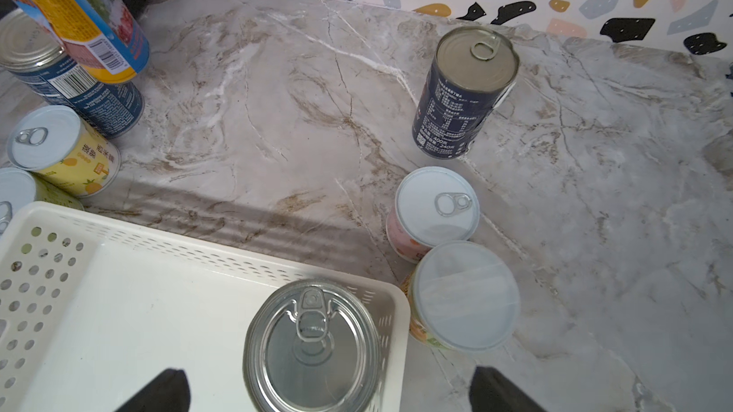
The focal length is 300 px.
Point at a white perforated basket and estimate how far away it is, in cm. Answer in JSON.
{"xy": [118, 300], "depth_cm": 30.8}
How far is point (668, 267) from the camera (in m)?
0.31
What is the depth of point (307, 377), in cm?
18.4
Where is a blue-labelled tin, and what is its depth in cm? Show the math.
Position in the image: (476, 60)
Endpoints: (426, 81), (497, 105)
Span in the image = √((497 − 426)² + (105 − 81)²) = 75 px
Physical span ≈ 6.7 cm
Distance = focal length × physical span / span in the image = 300 × 6.7 / 75 = 26.8 cm
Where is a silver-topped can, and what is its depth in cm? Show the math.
Position in the image: (312, 363)
Endpoints: (243, 359), (380, 359)
Span in the image = 380 − 243 = 137 px
Physical span ≈ 8.4 cm
Distance = focal length × physical span / span in the image = 300 × 8.4 / 137 = 18.4 cm
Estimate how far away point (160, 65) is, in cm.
42.3
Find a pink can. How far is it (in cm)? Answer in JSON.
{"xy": [434, 216], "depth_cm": 27.0}
